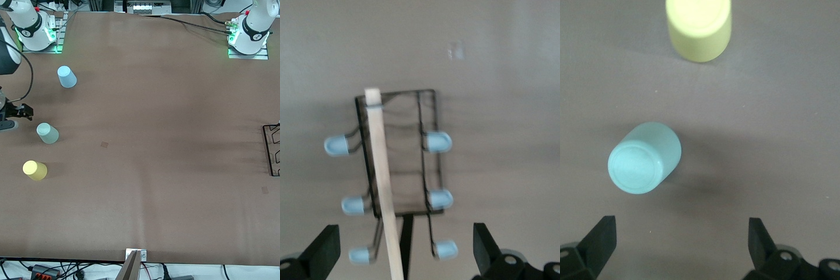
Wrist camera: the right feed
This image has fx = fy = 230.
Laterally, the yellow cup at [699, 25] lies away from the gripper tips by 1.1cm to the right.
Horizontally, the green cup at [644, 157] is offset from the gripper to the left.
Pointing the TCP at the yellow cup at [699, 25] means moving it in the image up.
